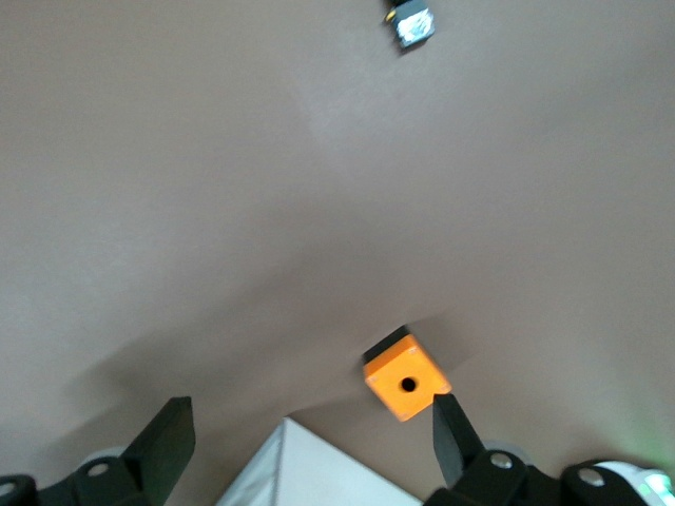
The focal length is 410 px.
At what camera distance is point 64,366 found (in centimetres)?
54.6

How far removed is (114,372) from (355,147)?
0.439 metres

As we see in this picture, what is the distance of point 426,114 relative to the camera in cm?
47.4

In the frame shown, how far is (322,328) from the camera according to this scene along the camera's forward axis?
1.771ft

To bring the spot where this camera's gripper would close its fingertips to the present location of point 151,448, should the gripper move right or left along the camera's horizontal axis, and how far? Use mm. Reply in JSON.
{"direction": "left", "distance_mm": 43}

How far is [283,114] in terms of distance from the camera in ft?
1.545

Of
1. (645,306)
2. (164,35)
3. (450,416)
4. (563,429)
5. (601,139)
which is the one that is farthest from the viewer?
(563,429)

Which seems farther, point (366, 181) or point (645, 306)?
point (645, 306)

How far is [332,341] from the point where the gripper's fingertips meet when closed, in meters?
0.385

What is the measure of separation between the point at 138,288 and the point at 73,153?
17.8 centimetres

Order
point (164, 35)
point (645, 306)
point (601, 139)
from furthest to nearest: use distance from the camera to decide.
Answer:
point (645, 306)
point (601, 139)
point (164, 35)

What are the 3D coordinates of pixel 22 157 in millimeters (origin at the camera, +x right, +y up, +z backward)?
(-374, 115, -477)

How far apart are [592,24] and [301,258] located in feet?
1.403

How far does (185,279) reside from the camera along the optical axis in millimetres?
519

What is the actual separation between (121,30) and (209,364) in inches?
16.30

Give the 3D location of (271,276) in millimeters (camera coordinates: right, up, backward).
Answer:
(-87, -28, -520)

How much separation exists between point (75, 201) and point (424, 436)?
0.559 m

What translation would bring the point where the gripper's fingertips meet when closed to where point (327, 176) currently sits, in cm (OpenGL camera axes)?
(-0.4, 15.3, -32.6)

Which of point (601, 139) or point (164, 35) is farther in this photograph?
point (601, 139)

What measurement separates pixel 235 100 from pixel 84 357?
0.394 metres

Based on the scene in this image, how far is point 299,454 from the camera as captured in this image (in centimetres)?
51.0

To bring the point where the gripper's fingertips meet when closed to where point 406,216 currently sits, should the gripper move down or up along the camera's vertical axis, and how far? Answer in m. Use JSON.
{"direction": "up", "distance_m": 0.107}

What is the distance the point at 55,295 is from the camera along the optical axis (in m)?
0.520

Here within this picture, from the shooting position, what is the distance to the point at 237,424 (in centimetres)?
57.4

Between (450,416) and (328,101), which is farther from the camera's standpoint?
(328,101)

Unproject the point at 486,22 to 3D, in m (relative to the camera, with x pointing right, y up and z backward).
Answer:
(0.163, 0.258, -0.450)

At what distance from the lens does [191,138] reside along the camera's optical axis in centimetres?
47.6
